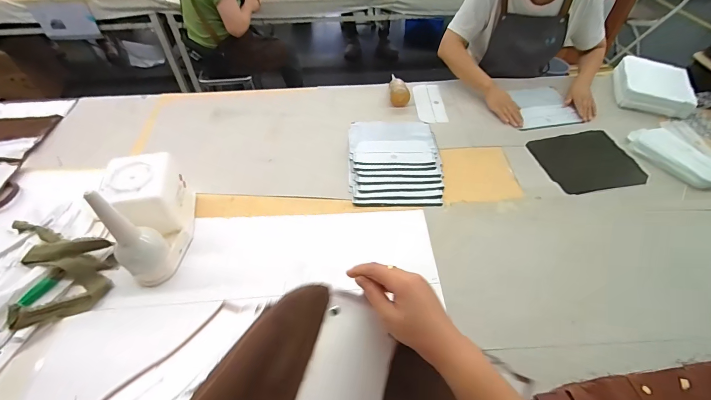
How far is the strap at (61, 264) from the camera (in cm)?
70.1
